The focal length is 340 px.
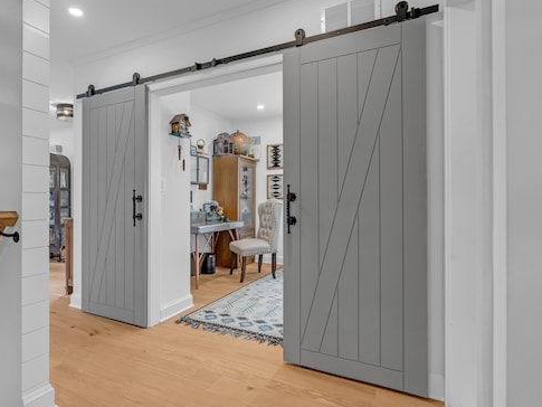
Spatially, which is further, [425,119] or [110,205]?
[110,205]

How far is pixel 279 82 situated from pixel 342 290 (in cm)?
300

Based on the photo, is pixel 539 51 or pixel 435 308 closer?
pixel 539 51

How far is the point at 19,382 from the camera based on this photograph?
156 centimetres

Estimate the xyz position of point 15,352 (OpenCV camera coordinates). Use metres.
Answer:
(-1.25, 0.73, 1.55)

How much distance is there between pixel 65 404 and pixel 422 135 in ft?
7.96

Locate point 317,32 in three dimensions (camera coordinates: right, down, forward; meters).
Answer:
(0.30, -1.13, 2.26)

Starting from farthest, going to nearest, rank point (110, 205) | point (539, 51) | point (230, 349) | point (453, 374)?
point (110, 205)
point (230, 349)
point (453, 374)
point (539, 51)

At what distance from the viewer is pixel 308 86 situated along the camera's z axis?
2203 millimetres

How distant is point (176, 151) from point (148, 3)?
129cm

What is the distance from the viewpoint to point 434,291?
1.95 m

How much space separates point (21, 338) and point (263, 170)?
464 centimetres

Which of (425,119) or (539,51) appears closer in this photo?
(539,51)

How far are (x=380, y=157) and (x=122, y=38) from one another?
2.45m

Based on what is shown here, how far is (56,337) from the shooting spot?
2.56 metres

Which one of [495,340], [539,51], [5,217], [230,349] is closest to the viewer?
[539,51]

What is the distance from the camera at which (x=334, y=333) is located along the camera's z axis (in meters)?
2.14

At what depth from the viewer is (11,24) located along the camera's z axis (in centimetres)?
157

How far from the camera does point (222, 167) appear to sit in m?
5.47

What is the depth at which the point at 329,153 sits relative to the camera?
7.04ft

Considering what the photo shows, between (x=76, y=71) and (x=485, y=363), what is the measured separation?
3.89 metres

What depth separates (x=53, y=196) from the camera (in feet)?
19.9

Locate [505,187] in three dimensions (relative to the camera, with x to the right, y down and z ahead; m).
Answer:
(0.39, -0.03, 0.60)
